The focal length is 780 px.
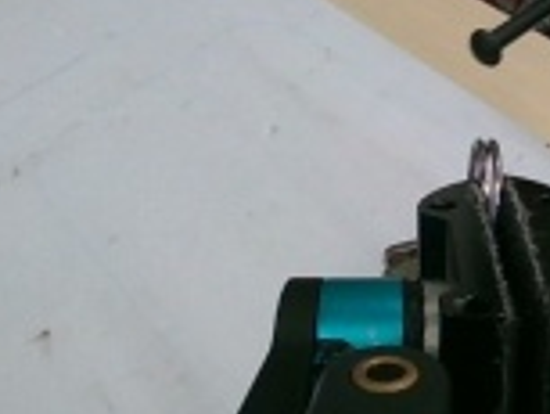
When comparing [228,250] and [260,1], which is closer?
[228,250]

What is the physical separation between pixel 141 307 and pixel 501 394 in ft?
1.032

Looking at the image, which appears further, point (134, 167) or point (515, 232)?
point (134, 167)

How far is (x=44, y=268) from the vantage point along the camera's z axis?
0.412 metres

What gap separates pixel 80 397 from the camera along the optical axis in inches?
14.18

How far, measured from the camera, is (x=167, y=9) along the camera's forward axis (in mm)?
531

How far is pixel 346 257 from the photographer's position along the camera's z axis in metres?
0.373

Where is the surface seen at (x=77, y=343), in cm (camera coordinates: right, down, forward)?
(-8.9, 6.3, 37.9)

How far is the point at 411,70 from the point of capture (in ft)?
1.457

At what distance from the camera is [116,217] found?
0.424m

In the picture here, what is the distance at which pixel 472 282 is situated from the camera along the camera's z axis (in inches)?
3.47

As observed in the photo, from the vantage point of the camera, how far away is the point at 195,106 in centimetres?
46.4

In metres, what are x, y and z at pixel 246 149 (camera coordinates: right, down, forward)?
(-0.014, -0.031, 0.435)

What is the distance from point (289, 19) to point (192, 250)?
6.99 inches

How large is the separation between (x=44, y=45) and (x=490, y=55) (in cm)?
41.7

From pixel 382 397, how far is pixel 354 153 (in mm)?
352

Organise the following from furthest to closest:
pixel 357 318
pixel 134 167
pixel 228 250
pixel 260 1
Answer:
pixel 260 1 > pixel 134 167 > pixel 228 250 > pixel 357 318
